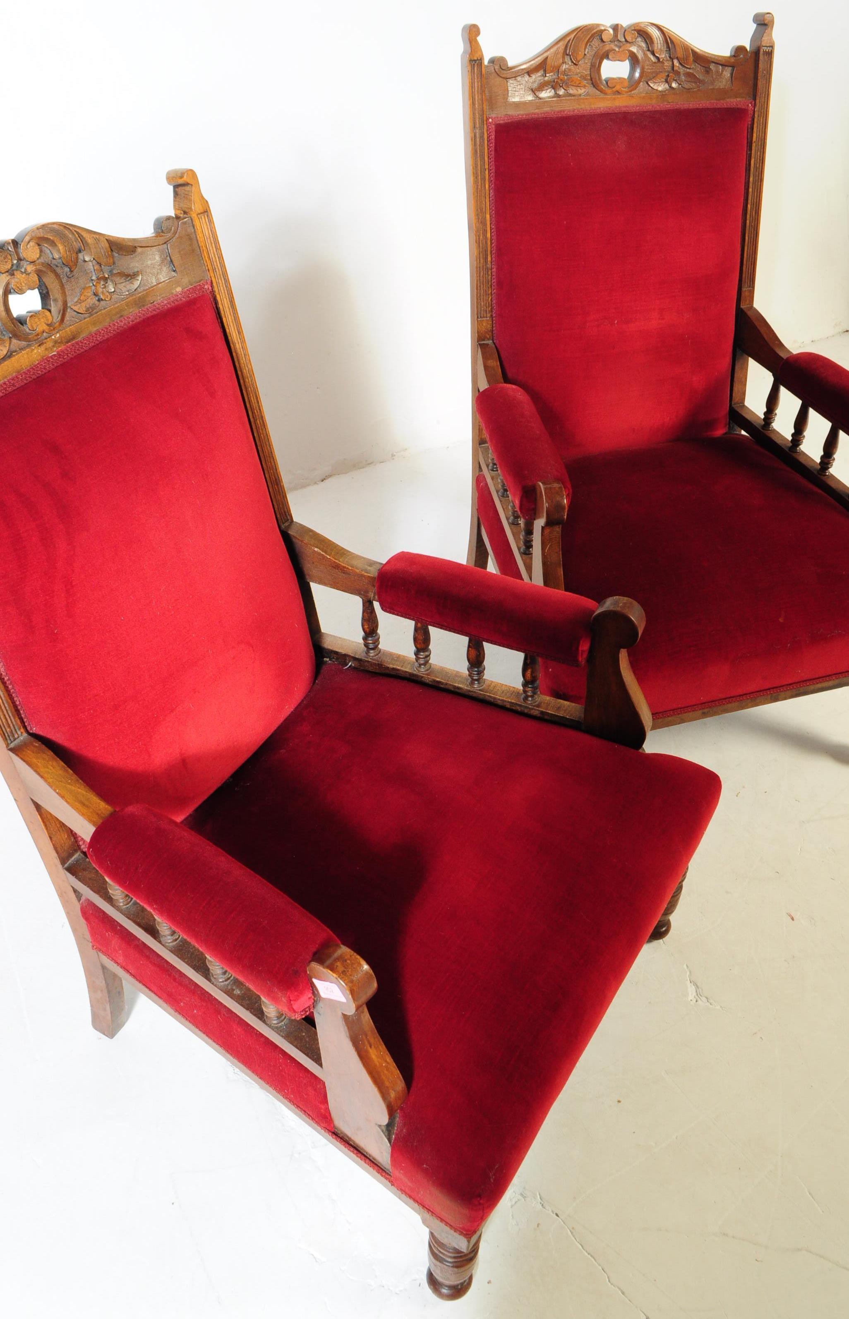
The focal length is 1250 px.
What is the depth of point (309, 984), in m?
1.139
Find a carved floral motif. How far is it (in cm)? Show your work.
Position in the image: (616, 46)
Endpoints: (495, 70), (748, 54)
Size in the image = √((748 - 495)² + (70 - 54)²) = 254 px
Actual size ≈ 38.8 cm
Depth = focal length · actual size / size in the image = 1250 · 38.8 / 254 = 190.9 cm
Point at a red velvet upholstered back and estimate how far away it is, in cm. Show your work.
Position in the image: (618, 268)
Endpoints: (618, 110), (618, 447)
Size in the image = 447 - 110 = 337 px
Actual size ≈ 54.0 cm
Depth = focal length · actual size / size in the image = 1250 · 54.0 / 337 = 200.3 cm
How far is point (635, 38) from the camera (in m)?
1.908
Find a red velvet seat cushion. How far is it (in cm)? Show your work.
Position in the image: (464, 896)
Endpoints: (393, 678), (516, 1169)
Size in the image = √((516 - 393)² + (1169 - 678)²) = 506 px
Actual size ≈ 56.5 cm
Depth = focal length · actual size / size in the image = 1250 · 56.5 / 506 = 139.6 cm
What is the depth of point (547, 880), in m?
1.374
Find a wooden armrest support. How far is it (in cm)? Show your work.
Position in the image: (260, 956)
Endpoints: (120, 811), (402, 1101)
Size in the image = √((402 - 120)² + (1101 - 811)²) = 405 px
Actual size ≈ 38.6 cm
Depth = focal length · actual size / size in the image = 1250 · 38.6 / 405 = 119.1 cm
